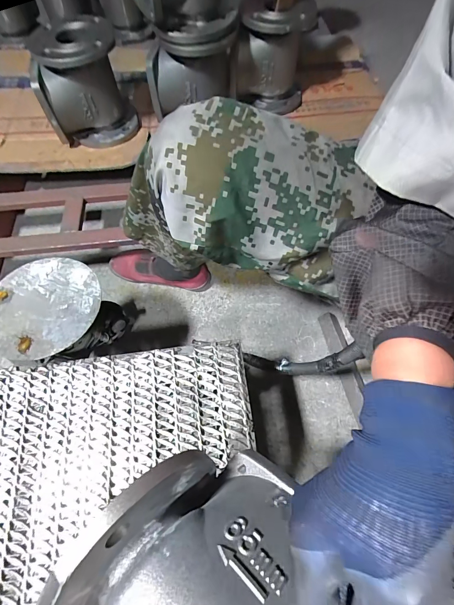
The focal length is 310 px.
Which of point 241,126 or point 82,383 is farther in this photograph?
point 82,383

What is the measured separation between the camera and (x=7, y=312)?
44.7 centimetres

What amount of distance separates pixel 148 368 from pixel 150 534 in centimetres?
23.1

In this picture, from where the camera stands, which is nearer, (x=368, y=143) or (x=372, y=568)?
(x=372, y=568)

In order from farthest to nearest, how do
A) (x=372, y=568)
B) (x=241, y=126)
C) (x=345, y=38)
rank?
(x=345, y=38) > (x=241, y=126) > (x=372, y=568)

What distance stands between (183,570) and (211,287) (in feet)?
1.885

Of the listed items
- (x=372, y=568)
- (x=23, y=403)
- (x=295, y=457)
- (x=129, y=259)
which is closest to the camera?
(x=372, y=568)

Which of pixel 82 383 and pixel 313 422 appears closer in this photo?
pixel 82 383

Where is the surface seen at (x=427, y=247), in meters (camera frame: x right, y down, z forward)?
(0.129, -0.035, 0.200)

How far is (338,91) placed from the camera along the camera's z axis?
34.28 inches

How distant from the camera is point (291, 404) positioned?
62.8 centimetres

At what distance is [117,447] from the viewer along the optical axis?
0.413 m

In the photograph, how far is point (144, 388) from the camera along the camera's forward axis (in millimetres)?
444

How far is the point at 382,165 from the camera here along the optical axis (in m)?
0.214

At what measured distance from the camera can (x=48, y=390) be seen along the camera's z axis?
0.441 m

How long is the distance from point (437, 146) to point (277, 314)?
1.797 feet

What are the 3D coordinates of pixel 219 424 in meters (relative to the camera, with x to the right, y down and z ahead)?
(-0.010, 0.166, 0.424)

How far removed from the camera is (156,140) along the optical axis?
1.011 ft

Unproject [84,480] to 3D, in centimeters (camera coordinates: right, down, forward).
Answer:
(-18.0, 22.6, 39.5)

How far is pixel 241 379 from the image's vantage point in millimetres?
445

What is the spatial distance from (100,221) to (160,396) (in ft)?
1.861

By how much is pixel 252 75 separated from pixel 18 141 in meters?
0.595

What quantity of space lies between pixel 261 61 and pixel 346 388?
2.493 feet
